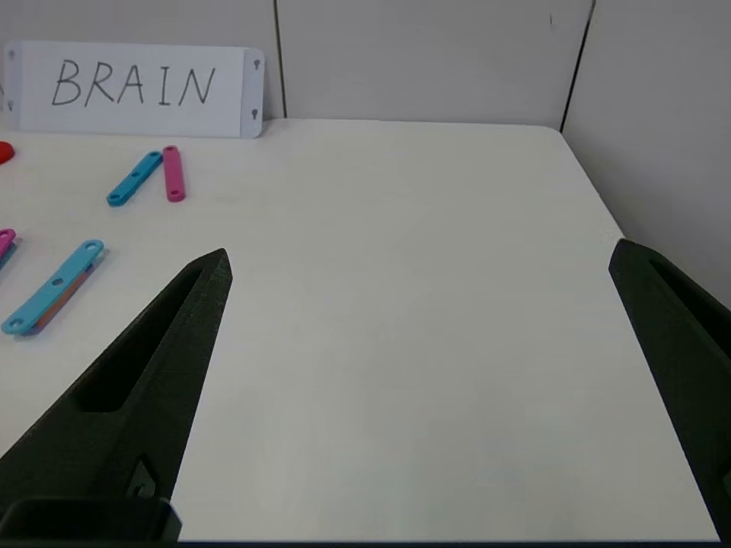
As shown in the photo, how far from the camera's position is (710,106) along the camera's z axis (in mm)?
451

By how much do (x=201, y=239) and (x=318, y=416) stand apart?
0.792 feet

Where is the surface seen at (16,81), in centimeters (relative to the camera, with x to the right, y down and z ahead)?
(-46.1, -25.4, 67.1)

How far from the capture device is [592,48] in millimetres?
619

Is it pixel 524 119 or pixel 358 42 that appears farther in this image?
pixel 524 119

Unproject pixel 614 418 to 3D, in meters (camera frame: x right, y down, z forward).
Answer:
(0.163, 0.094, 0.315)

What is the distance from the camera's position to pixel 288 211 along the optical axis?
1.703 ft

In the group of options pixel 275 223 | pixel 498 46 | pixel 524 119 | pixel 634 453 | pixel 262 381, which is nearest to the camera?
pixel 634 453

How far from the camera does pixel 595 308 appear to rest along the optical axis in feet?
1.320

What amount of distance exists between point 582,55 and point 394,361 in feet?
1.711

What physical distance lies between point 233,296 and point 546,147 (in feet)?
1.498

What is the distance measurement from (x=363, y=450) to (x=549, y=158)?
0.473 metres

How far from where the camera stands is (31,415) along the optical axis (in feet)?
1.064

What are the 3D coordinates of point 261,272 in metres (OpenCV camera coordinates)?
(-0.091, -0.002, 0.440)

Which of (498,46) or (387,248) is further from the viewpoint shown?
(498,46)

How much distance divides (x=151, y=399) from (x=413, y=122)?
66.8 centimetres

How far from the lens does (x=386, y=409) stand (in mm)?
323

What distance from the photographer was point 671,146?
0.505 m

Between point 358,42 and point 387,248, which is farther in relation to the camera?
point 358,42

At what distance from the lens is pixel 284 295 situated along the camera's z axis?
0.416m

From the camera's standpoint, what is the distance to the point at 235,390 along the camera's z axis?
0.338 m

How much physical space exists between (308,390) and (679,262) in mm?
415

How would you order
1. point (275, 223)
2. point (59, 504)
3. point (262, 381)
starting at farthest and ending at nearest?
point (275, 223) > point (262, 381) > point (59, 504)
